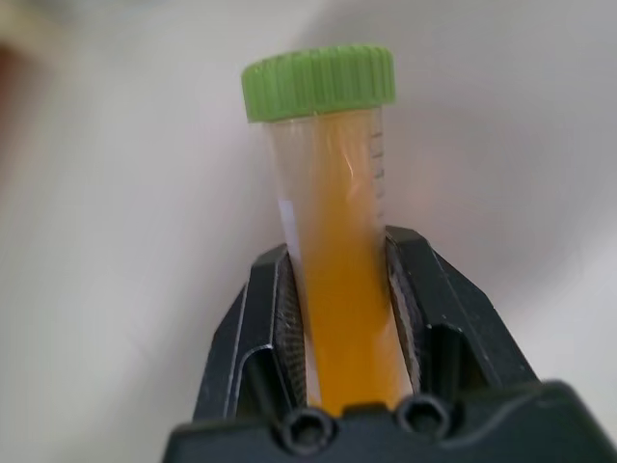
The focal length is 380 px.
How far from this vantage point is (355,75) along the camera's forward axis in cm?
7.3

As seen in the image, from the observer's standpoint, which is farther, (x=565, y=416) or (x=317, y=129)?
(x=317, y=129)

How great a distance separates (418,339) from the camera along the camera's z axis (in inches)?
2.62

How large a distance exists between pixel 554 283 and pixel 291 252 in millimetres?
73

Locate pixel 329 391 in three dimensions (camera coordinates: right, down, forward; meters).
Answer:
(0.007, 0.040, 0.096)

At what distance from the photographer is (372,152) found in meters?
0.083

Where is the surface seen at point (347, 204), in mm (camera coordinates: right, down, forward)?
(9, -6, 81)

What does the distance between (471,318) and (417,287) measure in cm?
1.0

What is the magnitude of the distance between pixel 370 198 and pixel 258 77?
0.034 metres

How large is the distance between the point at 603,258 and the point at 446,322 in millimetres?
68

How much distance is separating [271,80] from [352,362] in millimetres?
66

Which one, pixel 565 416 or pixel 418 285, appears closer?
pixel 565 416

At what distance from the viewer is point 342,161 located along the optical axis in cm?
7.9

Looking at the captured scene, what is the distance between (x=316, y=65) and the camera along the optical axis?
0.235 feet

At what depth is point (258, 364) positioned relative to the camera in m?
0.064

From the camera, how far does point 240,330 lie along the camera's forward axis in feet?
0.224

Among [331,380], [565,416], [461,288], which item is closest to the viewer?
[565,416]

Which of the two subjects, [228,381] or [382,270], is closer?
[228,381]

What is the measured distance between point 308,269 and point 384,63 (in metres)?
0.046

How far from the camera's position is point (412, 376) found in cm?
7.4

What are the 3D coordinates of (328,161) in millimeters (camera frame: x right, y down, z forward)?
(5, -14, 79)

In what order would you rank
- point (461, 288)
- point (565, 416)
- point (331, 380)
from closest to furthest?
1. point (565, 416)
2. point (461, 288)
3. point (331, 380)

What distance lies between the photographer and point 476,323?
0.208ft
